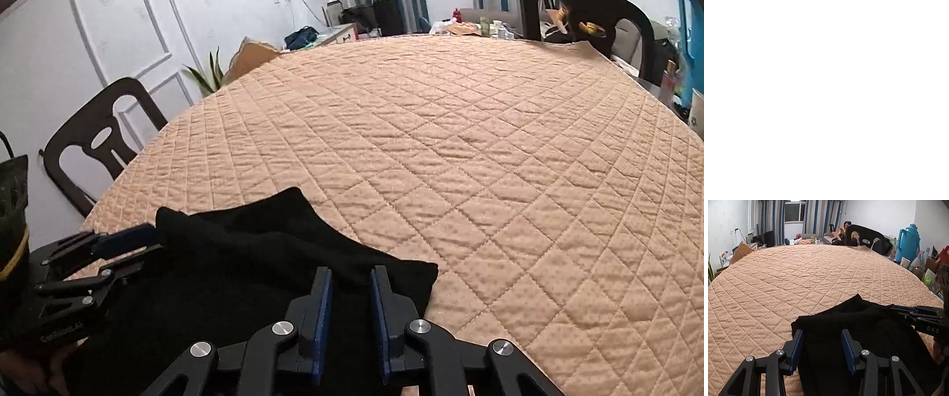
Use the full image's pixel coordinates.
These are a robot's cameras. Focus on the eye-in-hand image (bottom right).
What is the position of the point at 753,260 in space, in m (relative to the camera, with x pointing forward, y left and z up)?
(0.339, 0.308, 0.163)

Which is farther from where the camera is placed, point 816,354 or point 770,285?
point 770,285

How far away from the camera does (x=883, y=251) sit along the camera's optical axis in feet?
2.525

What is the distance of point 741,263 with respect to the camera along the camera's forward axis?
31.7 cm

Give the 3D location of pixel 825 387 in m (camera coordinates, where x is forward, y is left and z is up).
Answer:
(0.082, 0.002, -0.092)

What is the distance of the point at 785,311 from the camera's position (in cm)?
17.1

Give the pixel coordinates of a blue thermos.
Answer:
[907,241]

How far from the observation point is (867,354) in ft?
0.238

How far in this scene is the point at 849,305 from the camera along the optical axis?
17.9cm

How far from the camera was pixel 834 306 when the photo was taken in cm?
18.2

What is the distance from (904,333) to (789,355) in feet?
0.585

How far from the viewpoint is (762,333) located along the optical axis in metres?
0.130

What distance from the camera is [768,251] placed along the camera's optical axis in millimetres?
427

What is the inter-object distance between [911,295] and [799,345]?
39.3cm

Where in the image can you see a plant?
[709,270]

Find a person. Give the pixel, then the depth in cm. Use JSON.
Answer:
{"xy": [842, 235], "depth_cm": 220.5}

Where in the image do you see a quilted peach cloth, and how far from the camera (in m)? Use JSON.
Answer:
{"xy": [797, 282], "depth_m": 0.241}

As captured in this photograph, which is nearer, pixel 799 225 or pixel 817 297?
pixel 817 297

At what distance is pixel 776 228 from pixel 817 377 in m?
4.409

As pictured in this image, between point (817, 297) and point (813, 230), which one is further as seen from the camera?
point (813, 230)

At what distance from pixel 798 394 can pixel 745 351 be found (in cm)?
9.4
